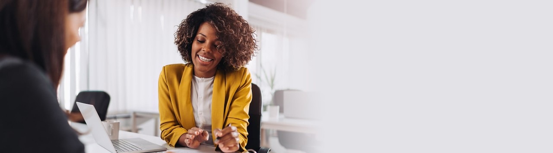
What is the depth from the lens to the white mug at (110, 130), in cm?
147.0
